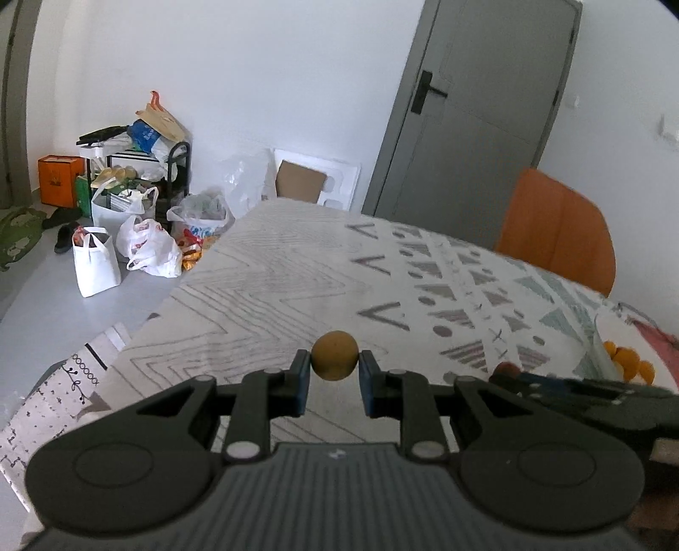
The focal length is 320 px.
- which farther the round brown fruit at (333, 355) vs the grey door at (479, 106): grey door
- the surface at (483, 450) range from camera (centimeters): 5.6
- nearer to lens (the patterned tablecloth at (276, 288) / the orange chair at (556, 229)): patterned tablecloth
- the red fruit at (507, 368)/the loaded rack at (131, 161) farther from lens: loaded rack
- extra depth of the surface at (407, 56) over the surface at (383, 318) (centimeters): 97.3
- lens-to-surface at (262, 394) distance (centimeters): 8.6
